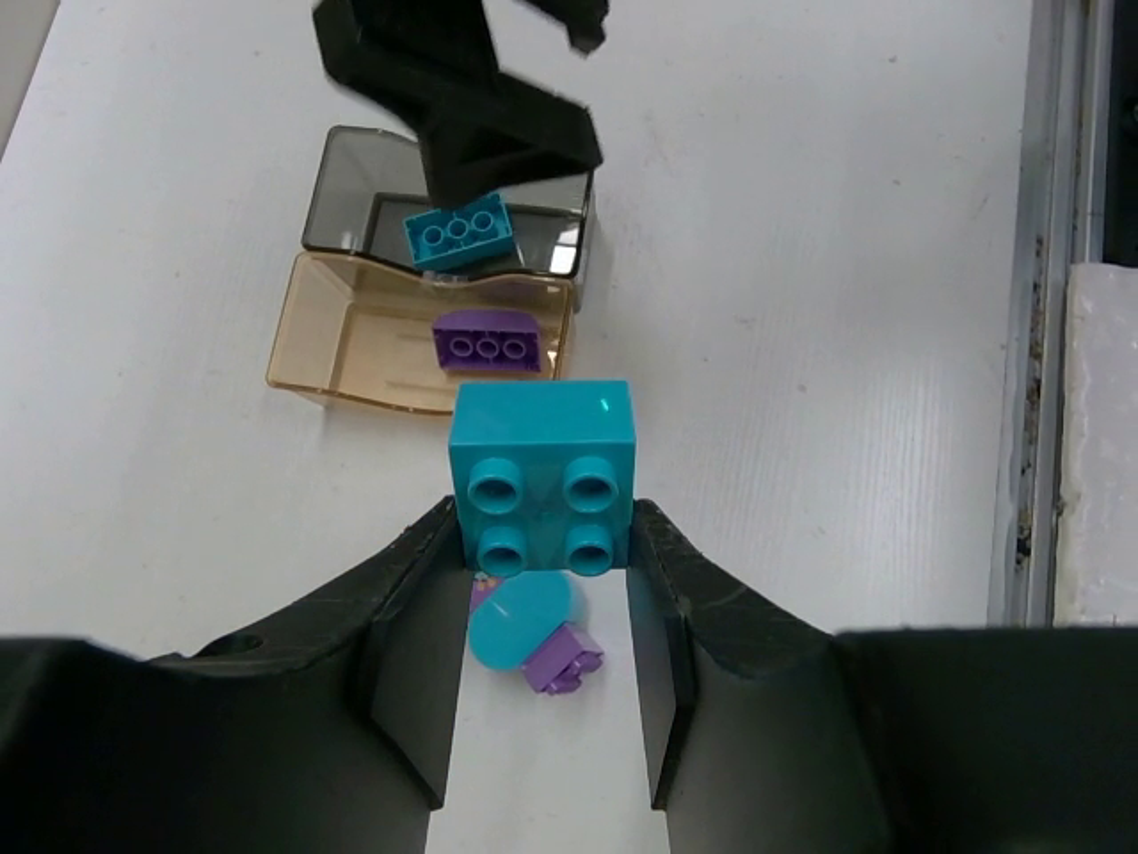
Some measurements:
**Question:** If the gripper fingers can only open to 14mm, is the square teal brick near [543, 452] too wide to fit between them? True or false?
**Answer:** true

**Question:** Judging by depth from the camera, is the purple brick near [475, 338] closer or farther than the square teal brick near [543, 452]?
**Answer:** farther

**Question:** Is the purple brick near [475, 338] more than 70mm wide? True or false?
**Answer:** false

